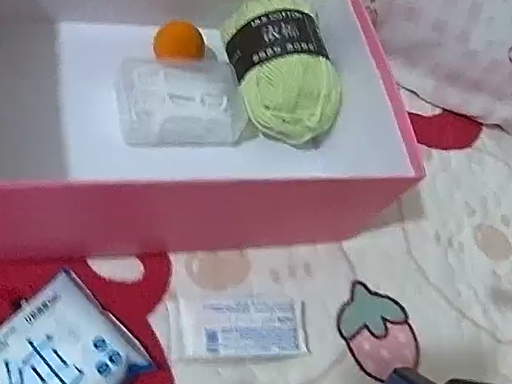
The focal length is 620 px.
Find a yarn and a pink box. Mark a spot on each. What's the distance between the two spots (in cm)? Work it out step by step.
Yarn: pixel (290, 86), depth ≈ 42.3 cm
Pink box: pixel (57, 1), depth ≈ 43.8 cm
Difference in the image plane ≈ 18.7 cm
Depth difference = 43.8 - 42.3 = 1.5 cm
Total distance = √(difference in the image plane² + depth difference²) = √(18.7² + 1.5²) = 18.8 cm
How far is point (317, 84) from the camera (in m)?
0.428
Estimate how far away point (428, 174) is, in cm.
50.7
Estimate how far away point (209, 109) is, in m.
0.437
